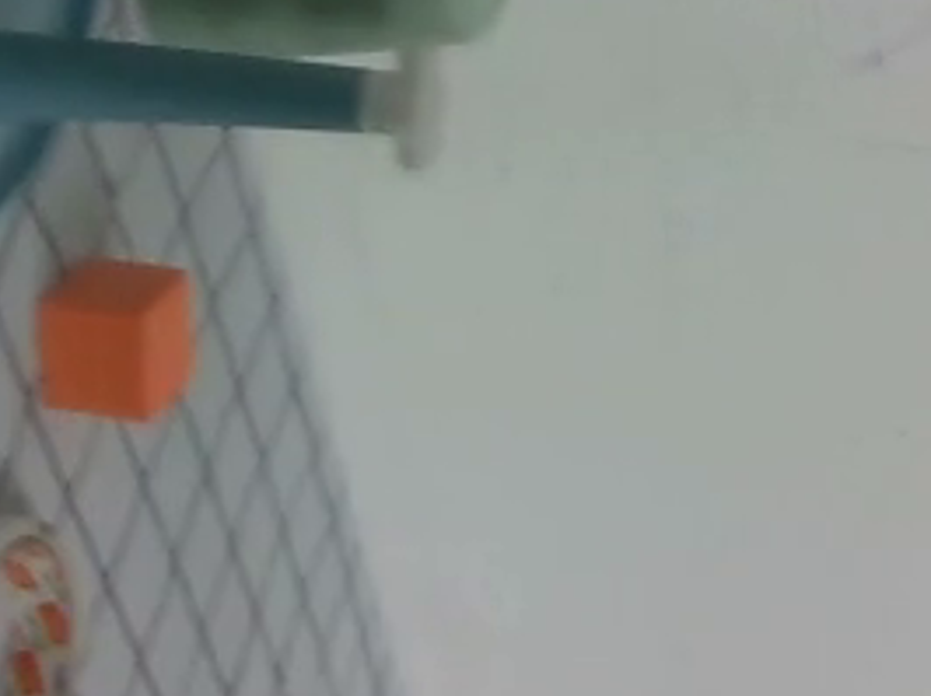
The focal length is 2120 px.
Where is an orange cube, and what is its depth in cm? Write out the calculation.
Location: (117, 316)
Endpoints: (115, 260), (115, 417)
Size in pixels = 417 - 260 = 157 px
Actual size ≈ 5.0 cm
Distance = focal length × actual size / size in pixels = 2120 × 5.0 / 157 = 67.5 cm
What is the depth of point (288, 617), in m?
0.93
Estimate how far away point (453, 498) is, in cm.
98.4
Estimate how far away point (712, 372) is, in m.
0.86
